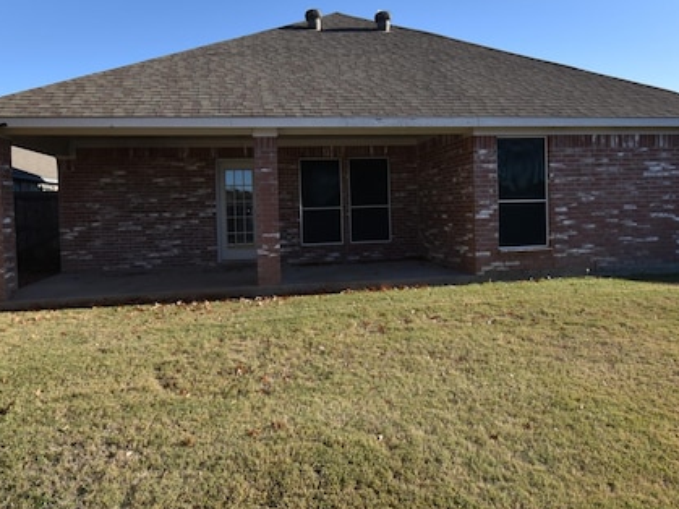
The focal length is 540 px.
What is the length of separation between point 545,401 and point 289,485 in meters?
2.31

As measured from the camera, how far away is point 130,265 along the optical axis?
11.3 metres

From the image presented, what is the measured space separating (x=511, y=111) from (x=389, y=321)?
188 inches

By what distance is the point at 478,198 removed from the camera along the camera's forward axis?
31.3ft

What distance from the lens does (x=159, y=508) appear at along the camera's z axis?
313 centimetres

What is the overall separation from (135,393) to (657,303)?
21.2 feet

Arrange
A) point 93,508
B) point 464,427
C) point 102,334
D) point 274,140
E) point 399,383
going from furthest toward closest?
point 274,140
point 102,334
point 399,383
point 464,427
point 93,508

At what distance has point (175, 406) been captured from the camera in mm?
4362

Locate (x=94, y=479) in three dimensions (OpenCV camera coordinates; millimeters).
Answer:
(-1522, 1387, 3392)

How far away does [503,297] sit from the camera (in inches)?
303

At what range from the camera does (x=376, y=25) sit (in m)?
13.8

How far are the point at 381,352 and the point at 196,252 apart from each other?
712cm

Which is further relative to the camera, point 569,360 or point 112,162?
point 112,162

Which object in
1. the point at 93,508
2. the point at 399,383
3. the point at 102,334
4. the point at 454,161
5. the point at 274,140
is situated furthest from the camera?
the point at 454,161

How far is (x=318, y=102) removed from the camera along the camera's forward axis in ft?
29.2

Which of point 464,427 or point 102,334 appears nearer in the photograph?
point 464,427

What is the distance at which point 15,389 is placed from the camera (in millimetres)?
4657

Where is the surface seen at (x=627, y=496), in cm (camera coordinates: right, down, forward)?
(168, 141, 328)

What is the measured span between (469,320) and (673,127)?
20.8 feet

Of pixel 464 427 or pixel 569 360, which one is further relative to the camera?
pixel 569 360

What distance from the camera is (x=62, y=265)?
1114cm

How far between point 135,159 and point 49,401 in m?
7.74

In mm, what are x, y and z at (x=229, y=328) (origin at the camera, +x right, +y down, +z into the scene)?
(-1299, 855, 6359)
